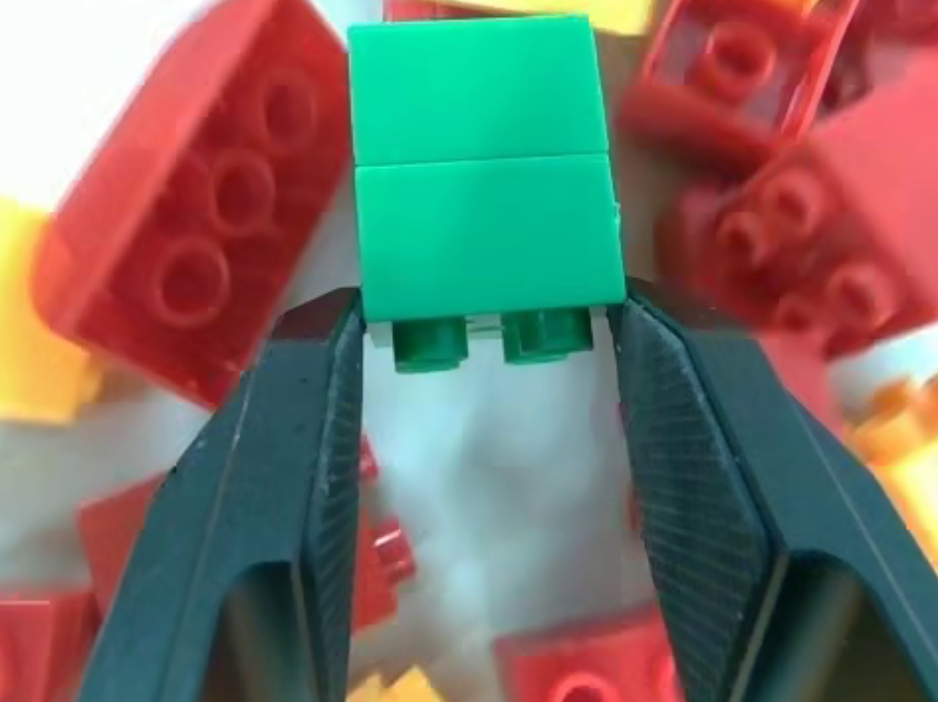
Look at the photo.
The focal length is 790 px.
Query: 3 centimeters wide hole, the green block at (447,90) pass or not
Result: Yep.
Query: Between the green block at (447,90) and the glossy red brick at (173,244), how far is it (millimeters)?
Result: 41 millimeters.
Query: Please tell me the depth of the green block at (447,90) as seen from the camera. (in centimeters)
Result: 9.5 centimeters.
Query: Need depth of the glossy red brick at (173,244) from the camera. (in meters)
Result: 0.103 meters.
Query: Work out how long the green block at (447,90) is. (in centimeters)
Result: 3.0 centimeters.
